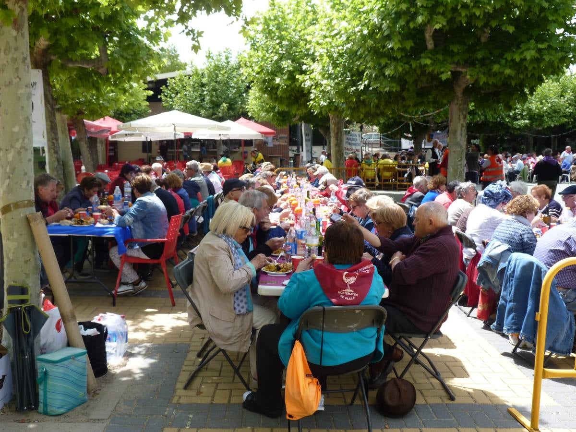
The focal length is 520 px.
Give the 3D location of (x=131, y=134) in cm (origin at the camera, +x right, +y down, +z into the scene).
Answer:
(-567, -297, 1875)

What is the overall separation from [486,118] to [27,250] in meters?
32.4

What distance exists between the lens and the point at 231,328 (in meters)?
3.75

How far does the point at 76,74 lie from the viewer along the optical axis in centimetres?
905

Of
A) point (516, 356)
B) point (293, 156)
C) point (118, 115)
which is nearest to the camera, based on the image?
point (516, 356)

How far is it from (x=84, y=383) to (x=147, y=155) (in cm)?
2843

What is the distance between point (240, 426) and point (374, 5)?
30.6ft

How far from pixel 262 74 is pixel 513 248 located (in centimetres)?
1558

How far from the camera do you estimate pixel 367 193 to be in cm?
599

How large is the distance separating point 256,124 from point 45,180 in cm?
1534

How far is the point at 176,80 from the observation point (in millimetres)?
30219

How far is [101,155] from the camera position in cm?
2945

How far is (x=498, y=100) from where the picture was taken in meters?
11.6

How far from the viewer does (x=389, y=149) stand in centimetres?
4272

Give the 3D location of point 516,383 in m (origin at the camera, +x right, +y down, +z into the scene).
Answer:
(1.85, 1.36, 4.19)

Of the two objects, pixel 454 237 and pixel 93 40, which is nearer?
pixel 454 237

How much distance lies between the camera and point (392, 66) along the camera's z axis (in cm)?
1044

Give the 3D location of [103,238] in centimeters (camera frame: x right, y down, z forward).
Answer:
(-257, 31, 720)

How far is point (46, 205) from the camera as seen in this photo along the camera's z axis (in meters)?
6.43

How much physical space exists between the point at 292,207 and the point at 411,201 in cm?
235

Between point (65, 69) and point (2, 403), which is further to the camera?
point (65, 69)

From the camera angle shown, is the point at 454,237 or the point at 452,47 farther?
the point at 452,47

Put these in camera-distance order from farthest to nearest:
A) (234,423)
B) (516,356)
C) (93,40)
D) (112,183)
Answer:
(112,183), (93,40), (516,356), (234,423)
